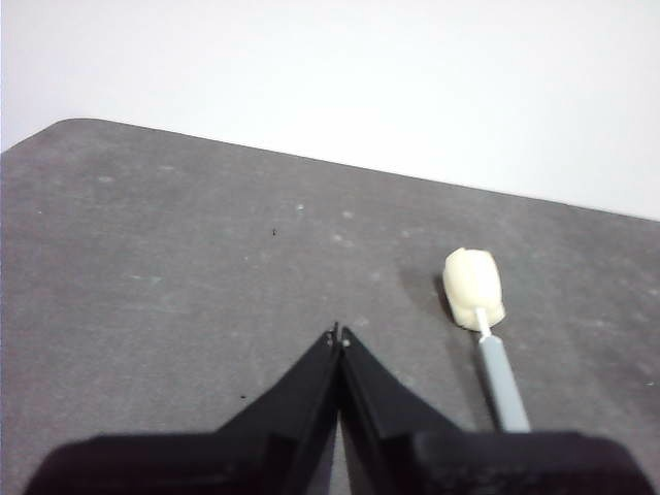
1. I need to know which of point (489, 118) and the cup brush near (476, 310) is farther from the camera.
Point (489, 118), by depth.
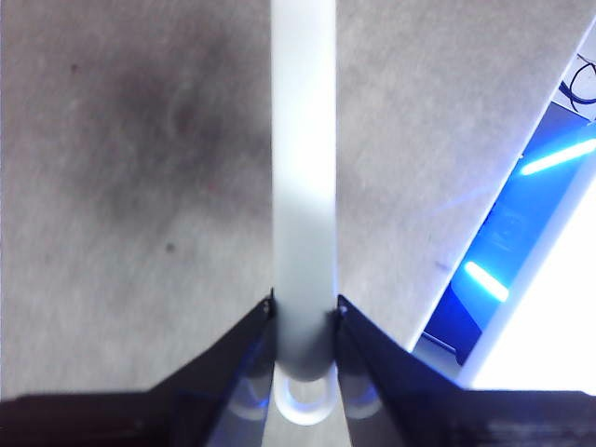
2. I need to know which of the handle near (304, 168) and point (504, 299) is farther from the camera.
Point (504, 299), by depth.
